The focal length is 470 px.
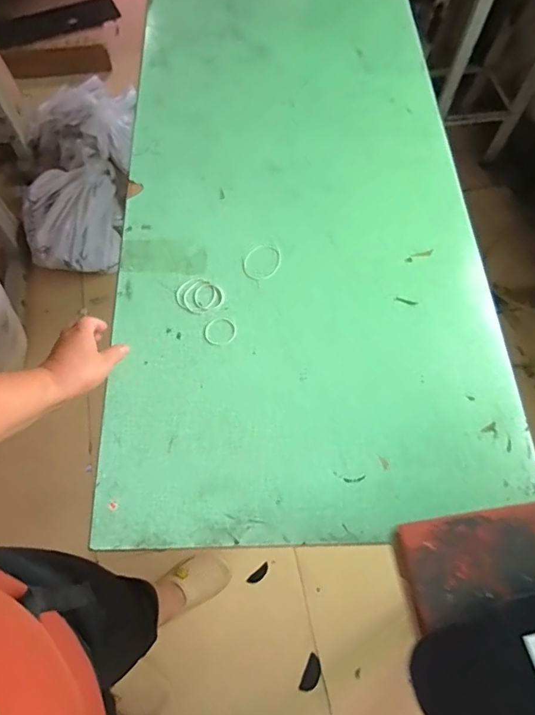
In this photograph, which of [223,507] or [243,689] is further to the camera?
[243,689]

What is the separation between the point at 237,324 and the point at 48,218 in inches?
43.24

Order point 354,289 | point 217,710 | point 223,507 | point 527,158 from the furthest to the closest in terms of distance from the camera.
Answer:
point 527,158
point 217,710
point 354,289
point 223,507

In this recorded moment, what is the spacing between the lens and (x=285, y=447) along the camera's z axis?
0.569 meters

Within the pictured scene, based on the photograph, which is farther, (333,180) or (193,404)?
(333,180)

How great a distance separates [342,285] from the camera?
0.667m

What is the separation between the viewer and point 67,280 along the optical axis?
57.94 inches

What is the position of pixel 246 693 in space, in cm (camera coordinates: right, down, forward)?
(-5.1, 77.3, 108.7)

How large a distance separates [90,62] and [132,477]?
6.106 ft

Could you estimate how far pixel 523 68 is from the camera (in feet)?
5.236

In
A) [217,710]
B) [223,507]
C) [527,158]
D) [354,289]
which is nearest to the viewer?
[223,507]

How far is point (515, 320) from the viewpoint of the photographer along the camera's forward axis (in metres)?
1.448

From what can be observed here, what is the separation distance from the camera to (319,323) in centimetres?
64.4

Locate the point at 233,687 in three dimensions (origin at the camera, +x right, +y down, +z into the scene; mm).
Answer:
(-81, 764, 1092)

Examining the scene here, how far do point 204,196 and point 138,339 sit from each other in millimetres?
264

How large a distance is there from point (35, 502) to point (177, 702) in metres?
0.591

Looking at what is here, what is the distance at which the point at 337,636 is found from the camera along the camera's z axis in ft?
3.763

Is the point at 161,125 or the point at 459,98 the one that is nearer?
the point at 161,125

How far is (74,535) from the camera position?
3.987 feet

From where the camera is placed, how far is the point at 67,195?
4.749ft

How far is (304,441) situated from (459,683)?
0.268 metres

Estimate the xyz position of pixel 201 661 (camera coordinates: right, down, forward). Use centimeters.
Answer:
(-15.7, 71.8, 111.0)

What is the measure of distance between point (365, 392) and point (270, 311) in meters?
0.167
